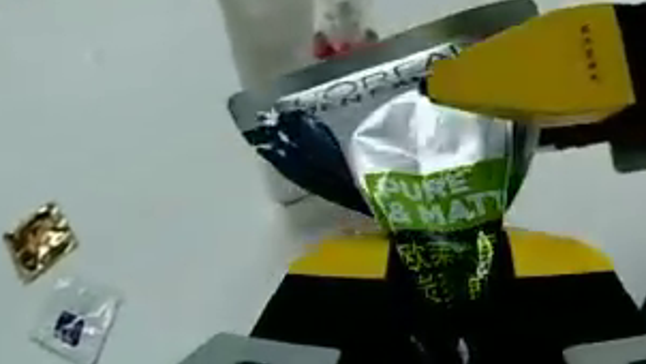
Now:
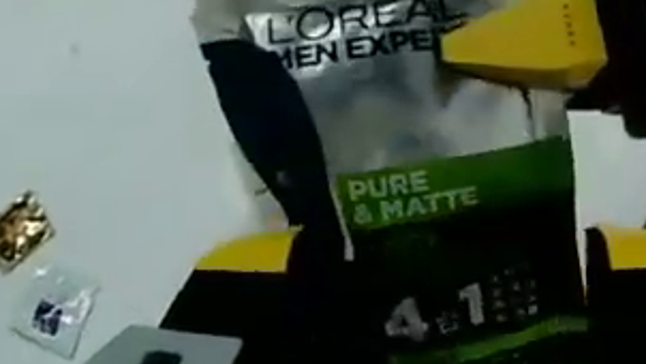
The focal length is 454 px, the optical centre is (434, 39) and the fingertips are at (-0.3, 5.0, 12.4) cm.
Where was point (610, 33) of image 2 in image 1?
[634, 57]
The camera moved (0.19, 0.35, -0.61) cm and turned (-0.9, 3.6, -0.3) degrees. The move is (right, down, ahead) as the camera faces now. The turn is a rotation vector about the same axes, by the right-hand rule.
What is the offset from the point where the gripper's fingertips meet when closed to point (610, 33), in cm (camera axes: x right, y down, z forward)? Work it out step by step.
Same point in image 1: (634, 57)
Lens distortion: too large to triangulate
Depth by eye ≈ 12.9 cm
Right of the camera ≈ 5.3 cm
Down from the camera ≈ -0.2 cm
From the fingertips = (right, down, depth) - fingertips = (5.3, -0.2, 12.9) - (-0.3, 5.0, 12.4) = (5.6, -5.2, 0.5) cm
Between the fingers? no
